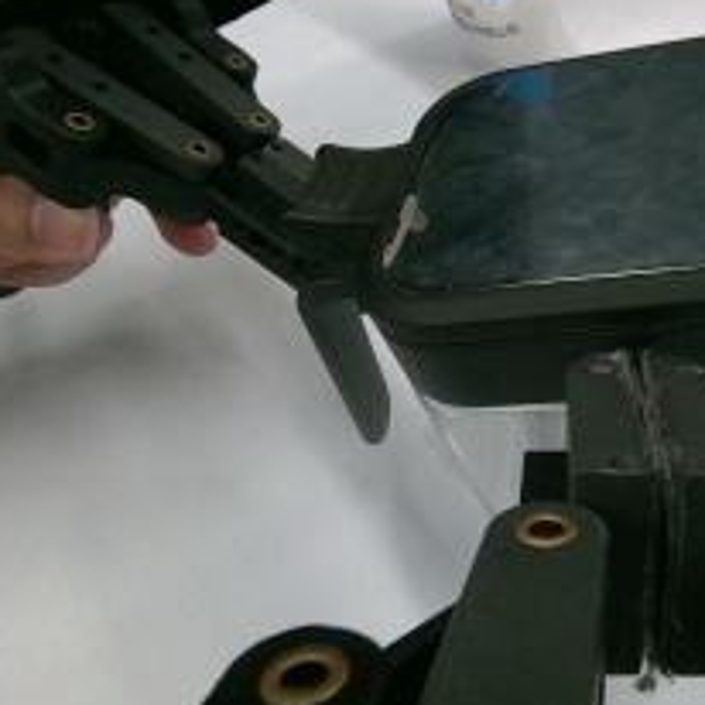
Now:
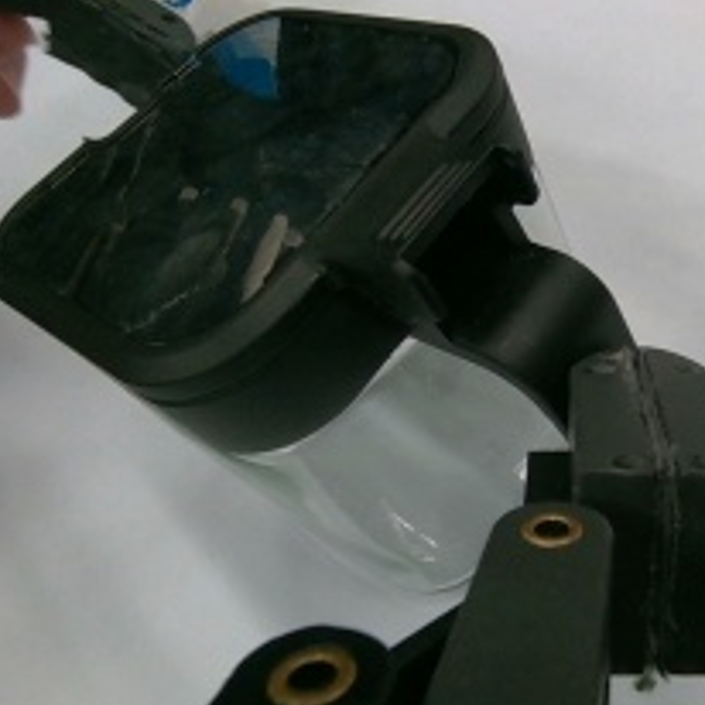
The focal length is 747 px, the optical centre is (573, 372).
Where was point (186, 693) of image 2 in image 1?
hidden
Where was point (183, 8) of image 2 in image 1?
[494, 0]
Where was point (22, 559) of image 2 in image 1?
[351, 502]
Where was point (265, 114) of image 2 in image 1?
moved
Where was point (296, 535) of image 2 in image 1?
hidden
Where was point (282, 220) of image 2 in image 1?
moved
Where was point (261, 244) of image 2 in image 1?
moved
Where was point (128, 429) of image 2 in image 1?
hidden
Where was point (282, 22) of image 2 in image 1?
moved
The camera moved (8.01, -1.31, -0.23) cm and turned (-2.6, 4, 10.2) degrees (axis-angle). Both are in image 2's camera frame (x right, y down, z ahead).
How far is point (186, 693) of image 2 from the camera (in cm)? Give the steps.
Match in image 1: hidden, so can't triangulate
Depth by eye: about 16.0 cm
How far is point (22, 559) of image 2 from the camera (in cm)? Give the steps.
Match in image 1: (351, 502)
Lens distortion: too large to triangulate
Depth by eye: about 19.5 cm
